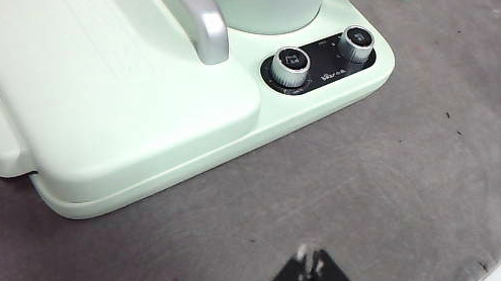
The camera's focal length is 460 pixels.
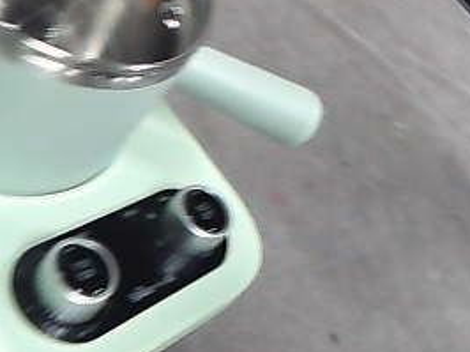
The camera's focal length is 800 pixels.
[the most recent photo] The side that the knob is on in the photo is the left.
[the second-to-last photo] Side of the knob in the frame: right.
